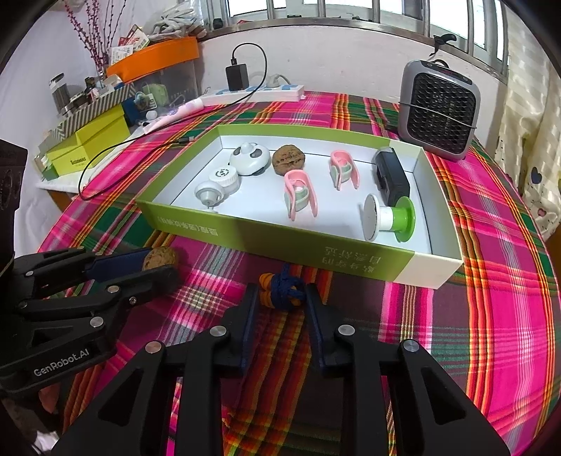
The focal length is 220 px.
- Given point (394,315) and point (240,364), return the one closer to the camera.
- point (240,364)
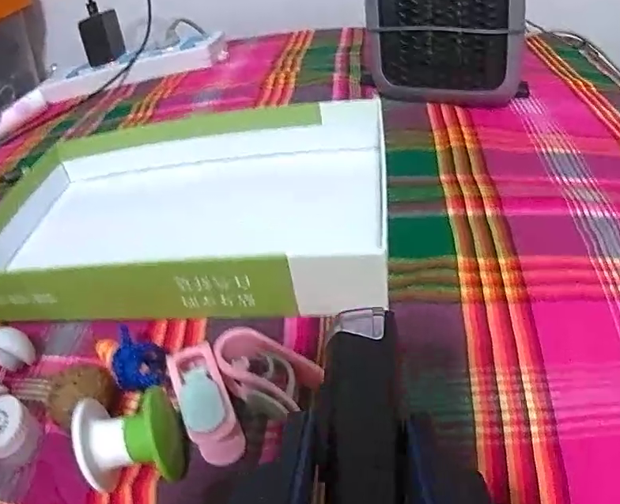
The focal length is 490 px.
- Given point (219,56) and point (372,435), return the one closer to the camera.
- point (372,435)
